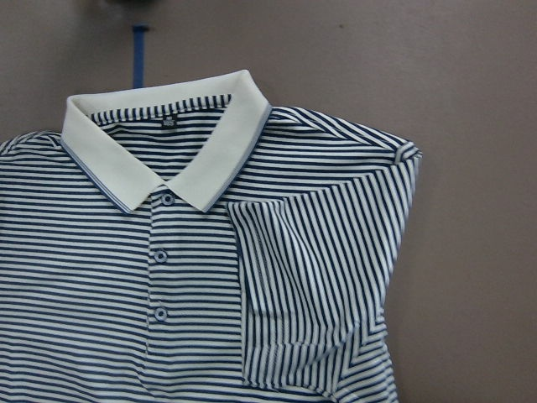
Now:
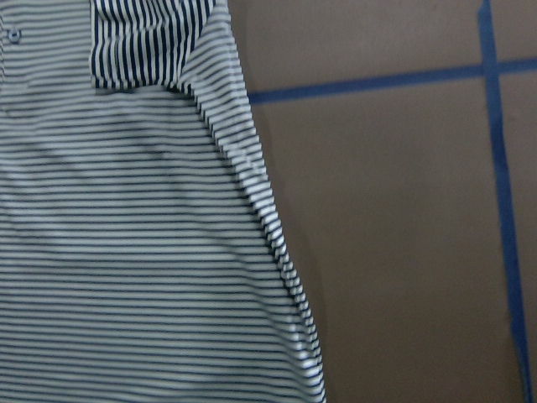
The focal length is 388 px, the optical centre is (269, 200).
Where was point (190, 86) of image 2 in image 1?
[341, 395]
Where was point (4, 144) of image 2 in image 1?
out of view
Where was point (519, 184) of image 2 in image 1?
out of view
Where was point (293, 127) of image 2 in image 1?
out of view
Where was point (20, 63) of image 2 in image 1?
[165, 342]
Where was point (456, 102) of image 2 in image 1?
out of view
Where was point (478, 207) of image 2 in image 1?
out of view
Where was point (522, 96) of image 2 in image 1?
out of view
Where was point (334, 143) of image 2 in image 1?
out of view
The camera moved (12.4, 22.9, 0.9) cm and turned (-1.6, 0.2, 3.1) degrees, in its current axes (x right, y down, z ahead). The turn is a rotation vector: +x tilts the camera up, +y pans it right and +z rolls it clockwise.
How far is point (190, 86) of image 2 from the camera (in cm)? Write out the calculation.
Same point in image 1: (341, 395)
Lens distortion: small
Corrected for the turn = (341, 395) rotated by (1.6, -0.2, -3.1) degrees = (349, 377)
Disparity in y = 377 - 86 = 291 px
Pixels from centre = 377 - 200 = 177 px
Depth = (focal length * move down - pixels from centre * move ahead) / disparity = (388 * 22.9 - 177 * 0.9) / 291 = (8885.2 - 159.3) / 291 = 8725.9 / 291 = 30.0 cm
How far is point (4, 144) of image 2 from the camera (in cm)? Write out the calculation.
Same point in image 1: out of view, so can't triangulate
Depth by eye ≈ 32.0 cm
